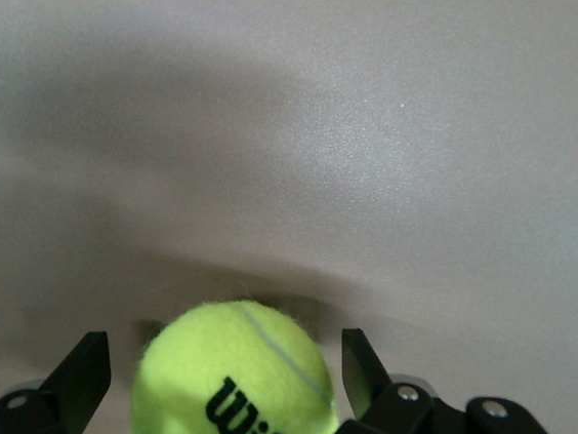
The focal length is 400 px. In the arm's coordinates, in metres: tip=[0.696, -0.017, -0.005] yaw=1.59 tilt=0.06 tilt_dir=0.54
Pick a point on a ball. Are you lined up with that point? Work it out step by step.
Ball: at (231, 372)
Going straight down, the gripper lands at: (226, 339)
Gap right in the picture: about 0.003 m
Gap up in the picture: about 0.019 m (measured in the arm's xy plane; from this camera angle, the point appears below the landing spot)
Picture right, in the arm's axes = (cos(yaw), sin(yaw)) = (cos(1.59), sin(1.59)) = (-0.019, 1.000)
Picture up, in the arm's axes = (-sin(yaw), cos(yaw)) = (-1.000, -0.019)
Move = gap right * picture right + gap up * picture up = 0.003 * (-0.019, 1.000) + 0.019 * (-1.000, -0.019) = (-0.019, 0.003) m
Target = tip + move = (0.696, -0.017) + (-0.019, 0.003) = (0.677, -0.014) m
Length of the move = sqrt((-0.019)^2 + 0.003^2) = 0.019 m
Lined up (within 0.02 m)? 0.019 < 0.02, so yes
